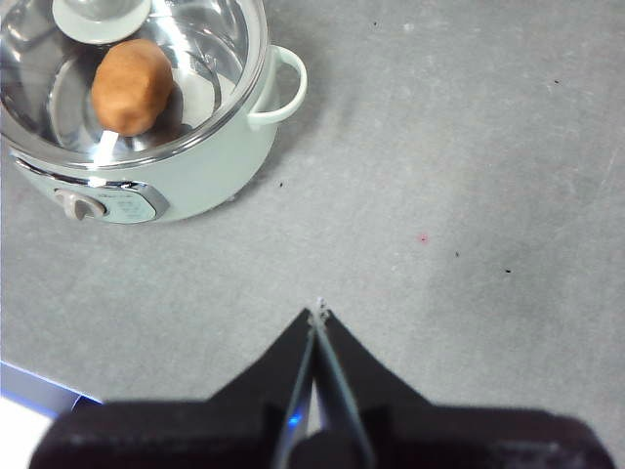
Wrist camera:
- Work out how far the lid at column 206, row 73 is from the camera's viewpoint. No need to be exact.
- 45 centimeters.
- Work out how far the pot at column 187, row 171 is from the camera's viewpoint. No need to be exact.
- 35 centimeters.
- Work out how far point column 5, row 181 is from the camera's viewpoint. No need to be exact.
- 45 centimeters.
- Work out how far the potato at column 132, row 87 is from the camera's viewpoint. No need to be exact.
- 37 centimeters.
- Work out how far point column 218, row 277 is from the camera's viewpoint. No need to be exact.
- 44 centimeters.
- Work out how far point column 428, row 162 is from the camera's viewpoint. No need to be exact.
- 49 centimeters.
